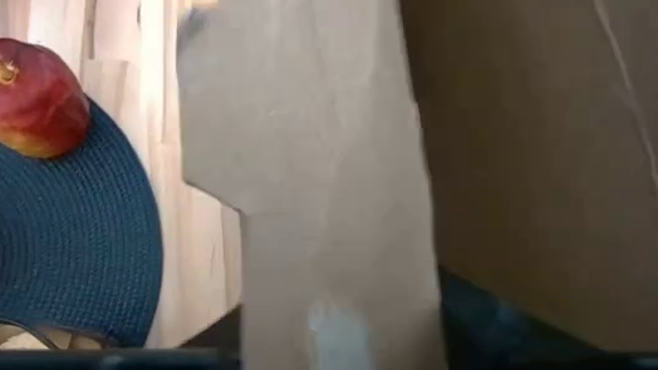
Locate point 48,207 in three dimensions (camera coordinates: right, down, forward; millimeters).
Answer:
(-229, 19, 327)

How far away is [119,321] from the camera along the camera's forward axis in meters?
0.318

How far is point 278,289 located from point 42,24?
421 millimetres

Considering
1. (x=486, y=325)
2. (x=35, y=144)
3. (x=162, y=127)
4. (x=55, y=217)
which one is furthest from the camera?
(x=162, y=127)

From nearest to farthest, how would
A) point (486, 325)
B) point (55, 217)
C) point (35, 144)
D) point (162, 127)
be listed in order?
point (486, 325), point (35, 144), point (55, 217), point (162, 127)

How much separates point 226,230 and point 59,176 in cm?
14.4

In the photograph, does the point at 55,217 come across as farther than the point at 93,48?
No

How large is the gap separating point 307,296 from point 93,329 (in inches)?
12.50

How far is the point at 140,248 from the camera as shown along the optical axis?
13.24 inches

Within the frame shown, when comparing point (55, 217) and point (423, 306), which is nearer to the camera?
point (423, 306)

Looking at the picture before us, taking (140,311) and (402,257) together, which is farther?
(140,311)

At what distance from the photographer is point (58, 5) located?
37.3cm

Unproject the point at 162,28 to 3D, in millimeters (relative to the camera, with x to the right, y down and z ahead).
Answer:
(-160, -151, 393)

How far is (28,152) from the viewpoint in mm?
302

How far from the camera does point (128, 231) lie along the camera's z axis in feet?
1.108

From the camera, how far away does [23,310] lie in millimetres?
303

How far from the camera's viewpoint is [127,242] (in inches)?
13.21

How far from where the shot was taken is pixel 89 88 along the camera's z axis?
0.360 meters

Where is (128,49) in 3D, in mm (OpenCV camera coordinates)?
(-187, -126, 379)

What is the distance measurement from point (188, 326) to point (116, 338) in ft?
0.181

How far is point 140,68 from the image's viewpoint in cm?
37.6

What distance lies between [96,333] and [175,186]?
0.132 meters

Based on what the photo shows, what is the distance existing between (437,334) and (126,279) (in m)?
0.319
